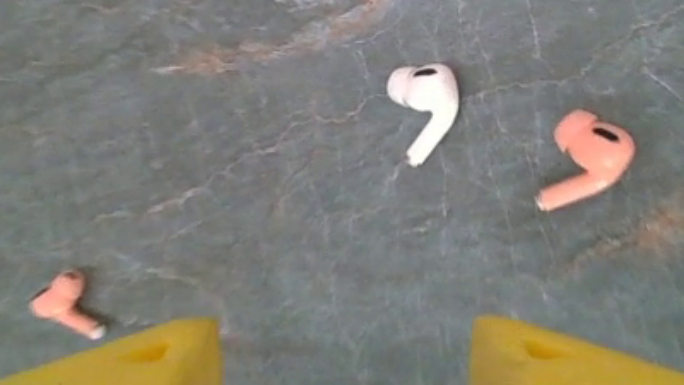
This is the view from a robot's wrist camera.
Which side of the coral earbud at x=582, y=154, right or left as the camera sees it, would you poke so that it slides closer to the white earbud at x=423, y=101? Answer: right
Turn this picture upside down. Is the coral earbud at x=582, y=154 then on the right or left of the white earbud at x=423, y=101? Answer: left
